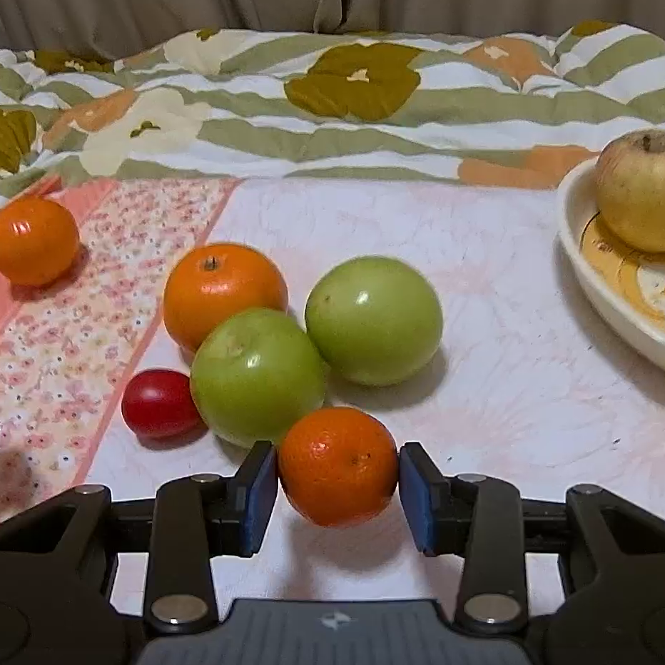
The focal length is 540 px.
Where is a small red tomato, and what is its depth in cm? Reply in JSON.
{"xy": [160, 404], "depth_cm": 21.2}
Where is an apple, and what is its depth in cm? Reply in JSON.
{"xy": [653, 191], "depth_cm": 23.3}
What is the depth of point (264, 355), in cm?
19.1
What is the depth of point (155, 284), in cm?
29.9
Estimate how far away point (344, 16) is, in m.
1.14
